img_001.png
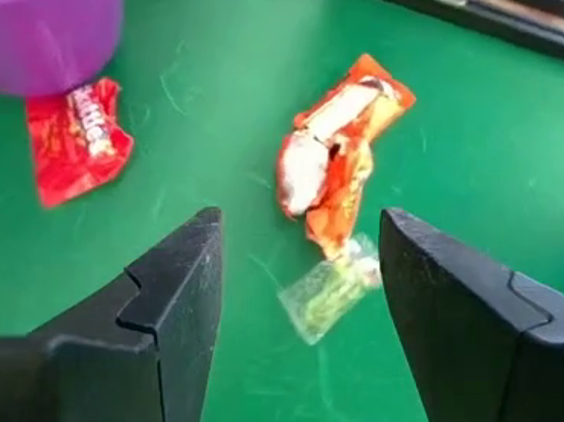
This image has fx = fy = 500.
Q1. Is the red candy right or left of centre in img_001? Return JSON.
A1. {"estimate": "left"}

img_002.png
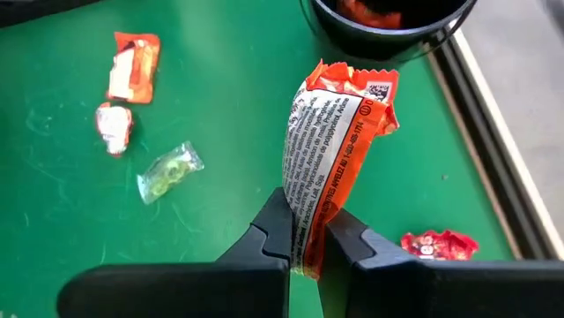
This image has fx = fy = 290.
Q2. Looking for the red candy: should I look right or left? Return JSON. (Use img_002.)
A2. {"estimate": "right"}

